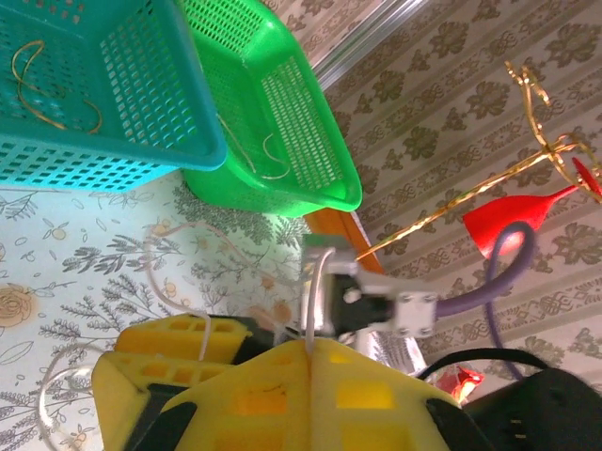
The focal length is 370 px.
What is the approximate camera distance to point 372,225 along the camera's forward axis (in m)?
0.769

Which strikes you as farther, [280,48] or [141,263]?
[280,48]

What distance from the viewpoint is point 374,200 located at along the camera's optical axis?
0.765 m

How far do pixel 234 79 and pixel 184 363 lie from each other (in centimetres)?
53.1

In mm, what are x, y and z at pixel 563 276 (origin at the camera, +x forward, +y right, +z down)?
(575, 412, 80)

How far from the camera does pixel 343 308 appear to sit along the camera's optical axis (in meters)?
0.148

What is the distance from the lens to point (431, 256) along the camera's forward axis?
0.697 metres

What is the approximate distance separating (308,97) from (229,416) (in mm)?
580

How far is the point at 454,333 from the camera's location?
2.198ft

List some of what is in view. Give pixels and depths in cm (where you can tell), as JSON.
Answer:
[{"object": "pale white cable", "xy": [311, 291]}, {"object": "flowered table", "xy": [56, 234], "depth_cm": 28.2}]

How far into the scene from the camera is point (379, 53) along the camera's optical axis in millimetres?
754

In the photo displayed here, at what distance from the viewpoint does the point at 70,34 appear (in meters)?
0.376

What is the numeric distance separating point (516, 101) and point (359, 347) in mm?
627

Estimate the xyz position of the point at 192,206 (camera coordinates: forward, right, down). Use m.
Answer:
(0.402, -0.123, -0.022)

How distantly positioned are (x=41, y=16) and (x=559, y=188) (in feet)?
2.347

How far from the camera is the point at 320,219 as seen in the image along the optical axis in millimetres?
572

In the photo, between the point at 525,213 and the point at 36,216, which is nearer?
the point at 36,216

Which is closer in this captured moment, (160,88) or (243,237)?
(160,88)
